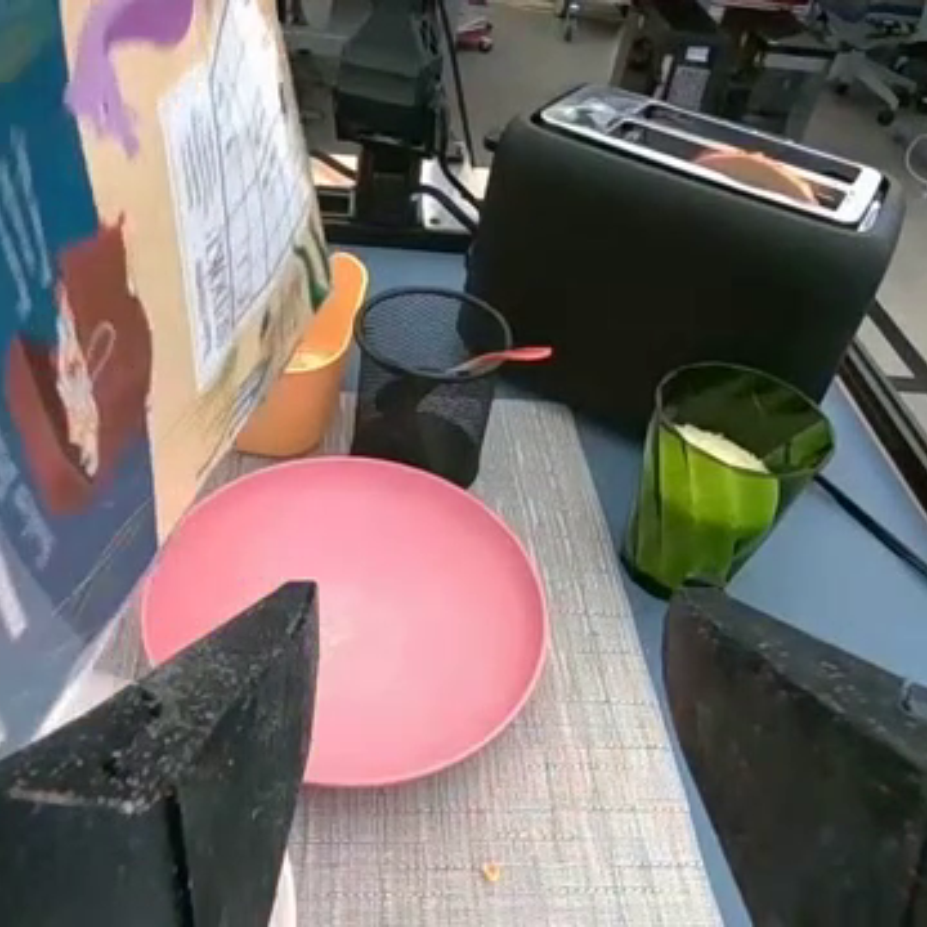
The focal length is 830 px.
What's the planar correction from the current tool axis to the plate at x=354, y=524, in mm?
39 mm left; 145 mm down.
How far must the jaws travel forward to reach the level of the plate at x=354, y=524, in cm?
34.1 cm.
